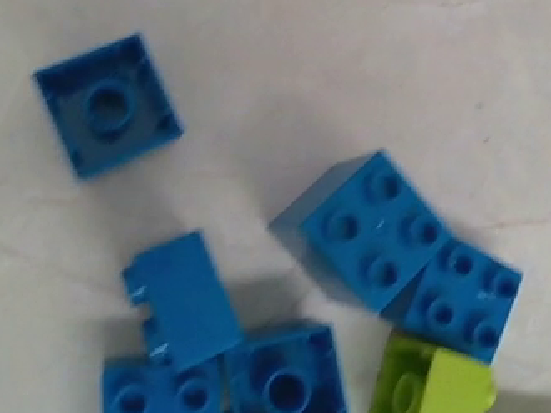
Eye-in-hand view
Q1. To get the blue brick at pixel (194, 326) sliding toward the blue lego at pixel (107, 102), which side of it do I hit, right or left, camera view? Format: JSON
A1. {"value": "right"}

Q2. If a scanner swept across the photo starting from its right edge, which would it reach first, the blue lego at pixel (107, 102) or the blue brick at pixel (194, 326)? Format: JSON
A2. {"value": "the blue brick"}

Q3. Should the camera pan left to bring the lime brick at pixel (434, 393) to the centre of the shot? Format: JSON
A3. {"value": "no"}

